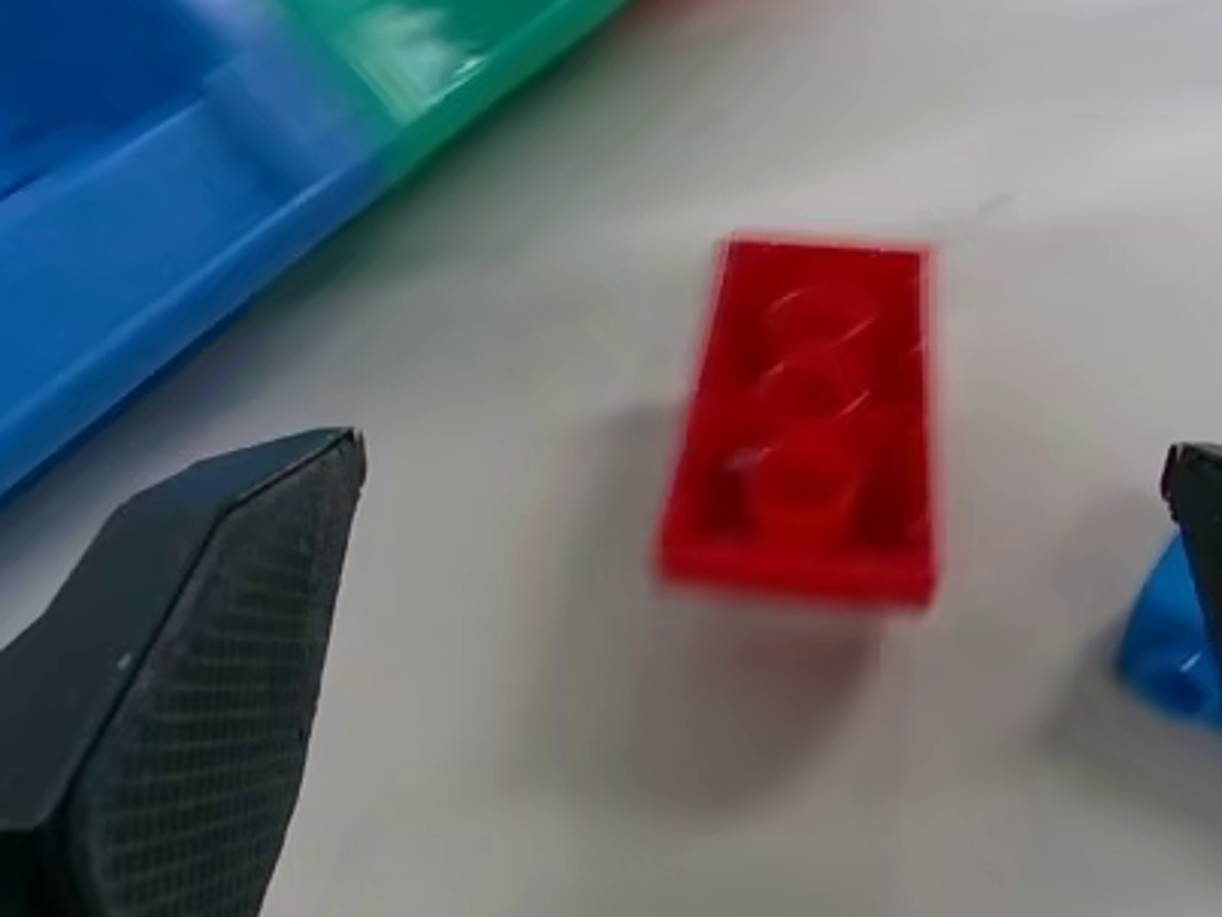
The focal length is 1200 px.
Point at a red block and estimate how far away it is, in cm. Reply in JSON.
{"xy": [809, 422], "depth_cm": 15.2}
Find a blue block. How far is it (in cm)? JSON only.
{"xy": [1169, 627], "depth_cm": 13.5}
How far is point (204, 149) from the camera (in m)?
0.168
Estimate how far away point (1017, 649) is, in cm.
14.9
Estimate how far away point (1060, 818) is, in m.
0.132
